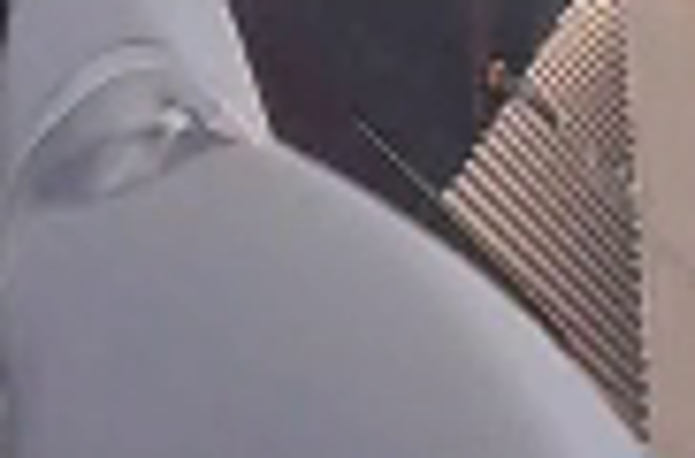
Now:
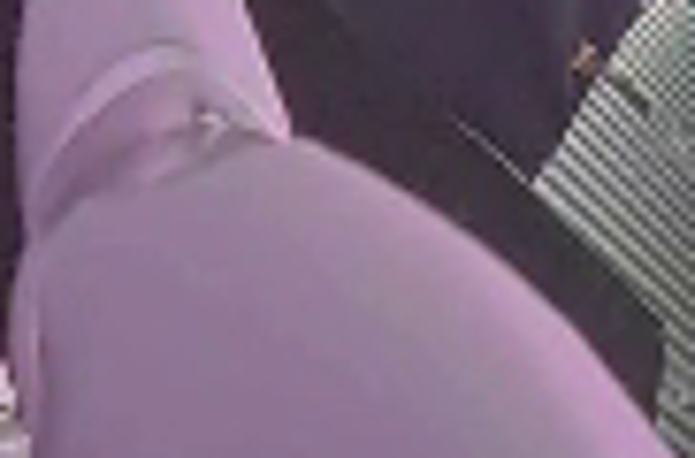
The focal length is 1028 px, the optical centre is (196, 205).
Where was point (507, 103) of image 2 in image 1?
[420, 117]
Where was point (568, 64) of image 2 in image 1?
[483, 81]
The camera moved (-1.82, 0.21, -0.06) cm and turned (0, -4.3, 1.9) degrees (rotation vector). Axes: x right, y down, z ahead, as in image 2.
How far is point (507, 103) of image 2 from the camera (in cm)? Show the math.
Match in image 1: (420, 117)
Lens distortion: too large to triangulate
Depth by eye ≈ 130.6 cm
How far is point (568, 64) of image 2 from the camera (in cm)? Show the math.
Match in image 1: (483, 81)
Lens distortion: too large to triangulate
Depth by eye ≈ 130.2 cm
